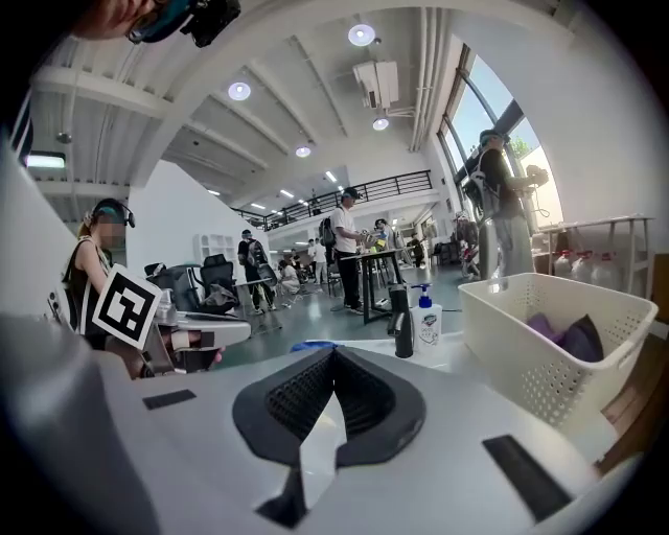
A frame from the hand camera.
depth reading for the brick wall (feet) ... No brick wall in this image
the surface at [254, 177] depth (from camera) (feet) ... 22
lens-to-soap pump bottle distance (feet) ... 1
